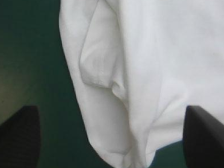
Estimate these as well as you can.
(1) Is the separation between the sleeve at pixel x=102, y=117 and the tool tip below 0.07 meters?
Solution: Nope.
